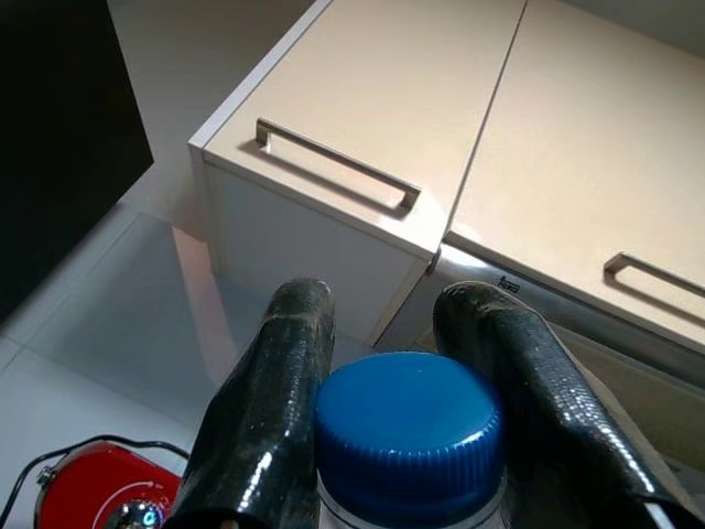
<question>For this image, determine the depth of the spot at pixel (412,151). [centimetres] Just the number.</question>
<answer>54.6</answer>
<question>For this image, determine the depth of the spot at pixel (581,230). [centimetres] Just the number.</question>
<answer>53.0</answer>
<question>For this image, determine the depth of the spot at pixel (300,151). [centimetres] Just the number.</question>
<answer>51.2</answer>
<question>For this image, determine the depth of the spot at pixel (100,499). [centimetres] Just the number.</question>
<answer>41.1</answer>
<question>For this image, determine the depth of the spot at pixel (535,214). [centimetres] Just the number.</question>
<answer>53.0</answer>
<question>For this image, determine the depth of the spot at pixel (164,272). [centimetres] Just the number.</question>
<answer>79.6</answer>
